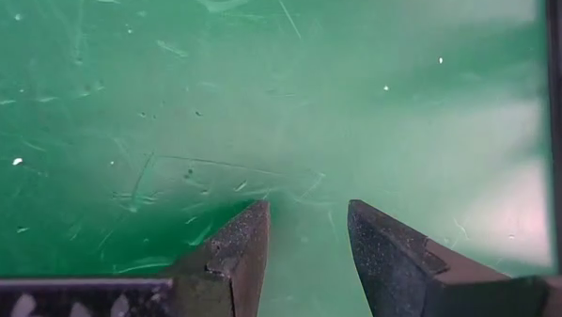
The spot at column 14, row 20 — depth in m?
0.07 meters.
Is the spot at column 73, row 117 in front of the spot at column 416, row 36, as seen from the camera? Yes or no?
Yes
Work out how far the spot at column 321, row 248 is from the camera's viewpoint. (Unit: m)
It's roughly 0.13 meters from the lens.
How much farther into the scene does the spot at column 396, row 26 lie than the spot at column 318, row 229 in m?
Just about 0.03 meters.
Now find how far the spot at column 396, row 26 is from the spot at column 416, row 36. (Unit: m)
About 0.02 meters.
